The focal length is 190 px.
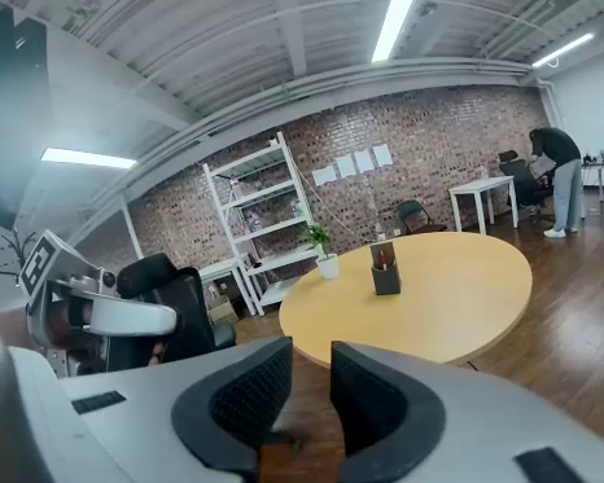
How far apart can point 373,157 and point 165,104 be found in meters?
2.632

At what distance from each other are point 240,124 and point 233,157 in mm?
480

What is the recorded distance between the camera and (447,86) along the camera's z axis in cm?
213.4

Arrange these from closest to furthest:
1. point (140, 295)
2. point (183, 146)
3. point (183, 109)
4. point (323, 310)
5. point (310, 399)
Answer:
point (323, 310)
point (140, 295)
point (310, 399)
point (183, 109)
point (183, 146)

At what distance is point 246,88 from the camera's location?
222.3 cm

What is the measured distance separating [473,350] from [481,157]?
3555mm

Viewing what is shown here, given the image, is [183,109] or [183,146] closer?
[183,109]

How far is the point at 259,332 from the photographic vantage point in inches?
77.44

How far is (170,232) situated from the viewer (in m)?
2.891

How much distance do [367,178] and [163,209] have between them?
3174mm

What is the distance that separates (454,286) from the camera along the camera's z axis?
47.5cm

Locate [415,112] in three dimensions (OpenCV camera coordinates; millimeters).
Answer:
(1628, -1904, 2290)

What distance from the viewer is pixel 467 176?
2.349 metres

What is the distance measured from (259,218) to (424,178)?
95.65 inches

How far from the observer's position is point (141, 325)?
0.119 m

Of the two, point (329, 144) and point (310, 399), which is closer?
point (310, 399)

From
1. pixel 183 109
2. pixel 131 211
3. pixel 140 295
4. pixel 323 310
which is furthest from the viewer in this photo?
pixel 131 211

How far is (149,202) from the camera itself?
9.287 ft

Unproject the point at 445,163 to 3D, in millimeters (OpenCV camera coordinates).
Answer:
(2093, -1159, 2362)

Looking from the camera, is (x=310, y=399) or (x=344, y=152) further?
(x=344, y=152)

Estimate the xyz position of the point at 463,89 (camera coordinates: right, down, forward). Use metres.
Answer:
(2.596, -2.509, 2.126)

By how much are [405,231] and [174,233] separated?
139.97 inches

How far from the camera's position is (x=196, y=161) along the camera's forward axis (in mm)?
2640
